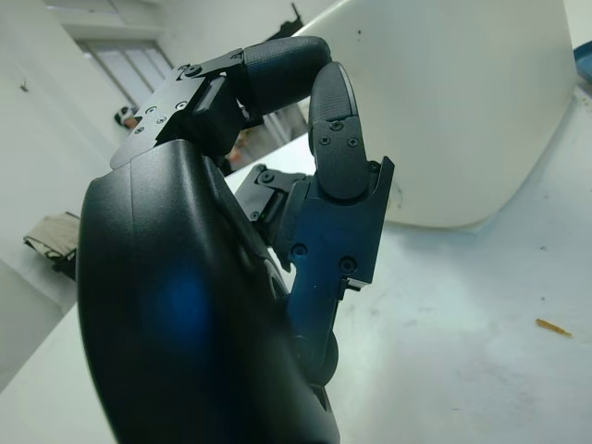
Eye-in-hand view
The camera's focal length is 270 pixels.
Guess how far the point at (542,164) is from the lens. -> about 18.9 cm
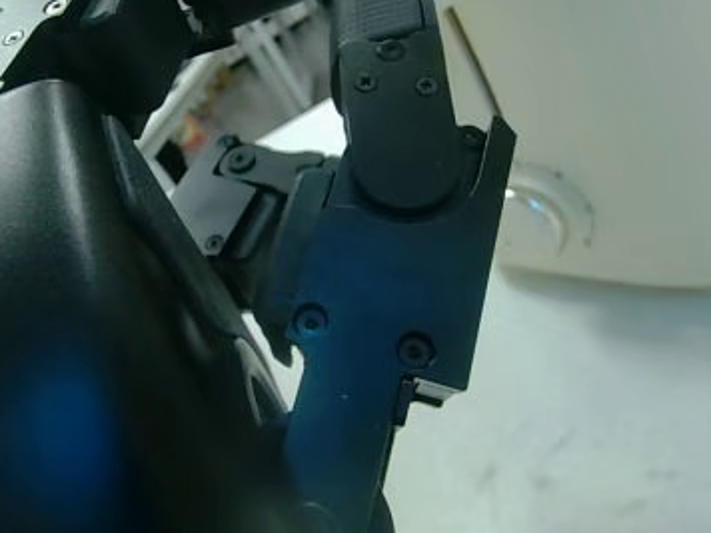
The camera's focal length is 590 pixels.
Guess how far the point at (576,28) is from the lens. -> about 15.0 cm
